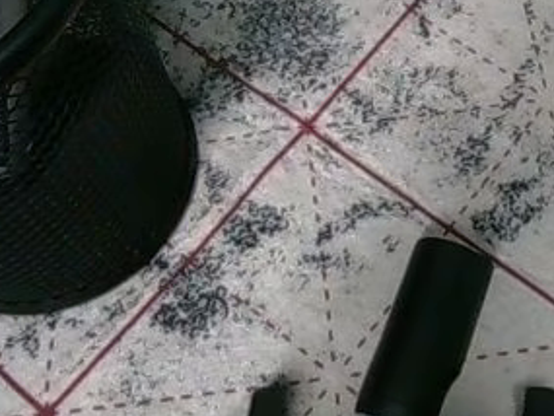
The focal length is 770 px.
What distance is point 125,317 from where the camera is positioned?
0.200m

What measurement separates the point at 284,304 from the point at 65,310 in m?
0.055

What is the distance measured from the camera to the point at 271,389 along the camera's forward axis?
0.180 metres

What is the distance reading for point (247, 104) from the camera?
0.719 feet

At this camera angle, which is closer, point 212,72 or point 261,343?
point 261,343

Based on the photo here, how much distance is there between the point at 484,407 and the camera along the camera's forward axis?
181mm

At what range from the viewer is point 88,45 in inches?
5.61

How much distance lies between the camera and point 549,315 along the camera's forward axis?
0.614 ft

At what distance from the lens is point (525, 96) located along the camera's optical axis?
21.0 centimetres

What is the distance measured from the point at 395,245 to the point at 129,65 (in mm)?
82

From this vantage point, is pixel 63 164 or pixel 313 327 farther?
pixel 313 327

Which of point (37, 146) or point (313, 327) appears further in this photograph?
point (313, 327)

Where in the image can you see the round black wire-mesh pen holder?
(47, 175)

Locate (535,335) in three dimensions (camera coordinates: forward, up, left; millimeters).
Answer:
(186, -32, -65)

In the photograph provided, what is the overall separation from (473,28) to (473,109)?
0.090 ft

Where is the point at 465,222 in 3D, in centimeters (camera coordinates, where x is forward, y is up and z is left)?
(19.9, -0.4, -5.0)

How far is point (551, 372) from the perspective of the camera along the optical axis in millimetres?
182
